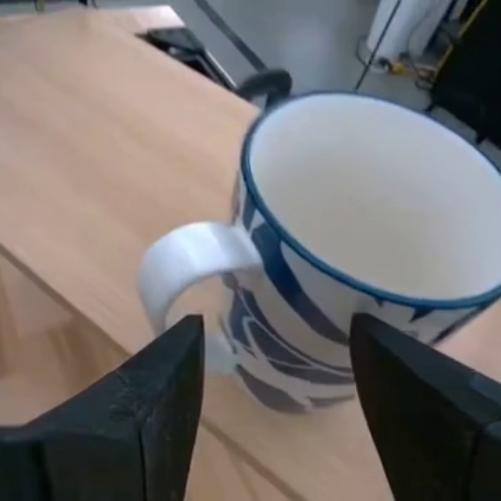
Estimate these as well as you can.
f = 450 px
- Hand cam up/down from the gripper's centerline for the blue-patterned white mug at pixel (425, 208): Up.
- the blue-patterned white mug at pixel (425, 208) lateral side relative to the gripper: Right.
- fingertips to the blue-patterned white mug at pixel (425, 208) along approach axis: 37 mm.
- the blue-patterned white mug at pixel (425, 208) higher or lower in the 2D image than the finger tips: Higher.
